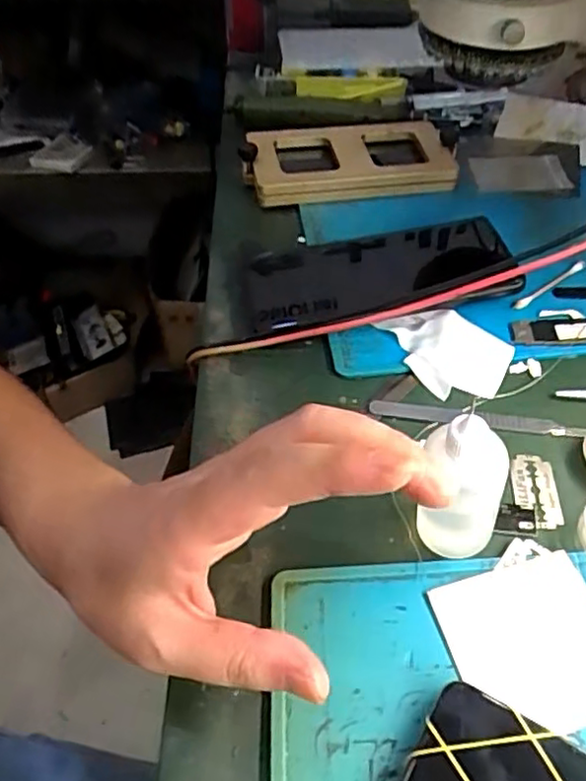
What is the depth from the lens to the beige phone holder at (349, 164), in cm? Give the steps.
Edges: (244, 173), (452, 153)
Physical size across the line of sight ≈ 16.2 cm
Size in pixels = sqrt((452 - 244)^2 + (173 - 153)^2) = 209 px
Focal length ≈ 650 px
Depth = focal length * physical size / size in pixels = 650 * 16.2 / 209 = 50.4 cm
